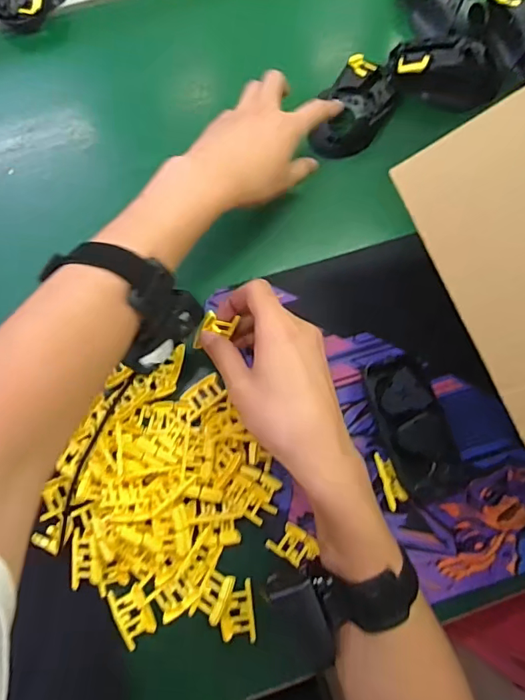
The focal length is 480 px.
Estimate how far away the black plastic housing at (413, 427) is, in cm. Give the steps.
Edge pixels: (384, 359), (442, 496)
Real span ≈ 12.2 cm
Span in the image = √((442 - 384)² + (496 - 359)²) = 149 px
Distance = focal length × real span / span in the image = 480 × 12.2 / 149 = 39.3 cm
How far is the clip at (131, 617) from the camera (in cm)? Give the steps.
Edge pixels: (109, 590), (134, 649)
Real span ≈ 4.9 cm
Span in the image = √((134 - 109)² + (649 - 590)²) = 64 px
Distance = focal length × real span / span in the image = 480 × 4.9 / 64 = 36.8 cm
